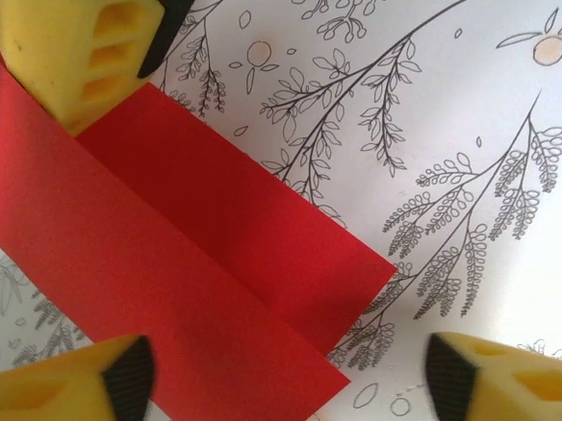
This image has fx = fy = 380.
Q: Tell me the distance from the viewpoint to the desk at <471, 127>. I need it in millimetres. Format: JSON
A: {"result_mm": 115}
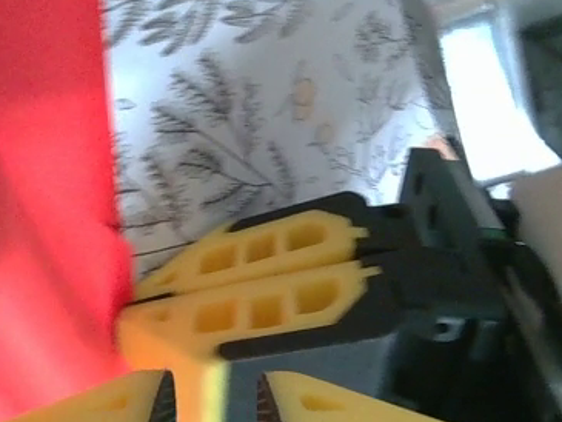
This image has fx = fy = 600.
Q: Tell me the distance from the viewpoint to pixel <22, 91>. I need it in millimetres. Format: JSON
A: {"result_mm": 117}
